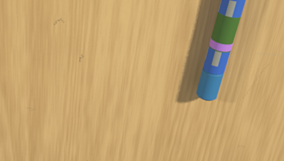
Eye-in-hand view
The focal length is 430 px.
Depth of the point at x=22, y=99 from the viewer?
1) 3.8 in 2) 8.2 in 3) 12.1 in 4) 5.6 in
2)
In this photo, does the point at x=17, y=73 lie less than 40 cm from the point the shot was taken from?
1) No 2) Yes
2)
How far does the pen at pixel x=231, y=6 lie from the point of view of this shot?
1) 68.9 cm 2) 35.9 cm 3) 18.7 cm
3)
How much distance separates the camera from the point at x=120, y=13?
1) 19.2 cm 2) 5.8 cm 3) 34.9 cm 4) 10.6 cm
1)
